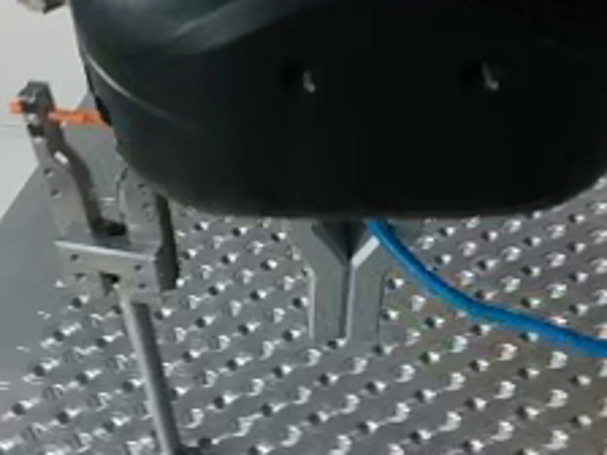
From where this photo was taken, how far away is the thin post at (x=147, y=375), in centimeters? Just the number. 27.1
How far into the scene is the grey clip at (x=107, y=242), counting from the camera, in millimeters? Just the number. 226
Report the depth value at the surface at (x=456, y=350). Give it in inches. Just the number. 14.0
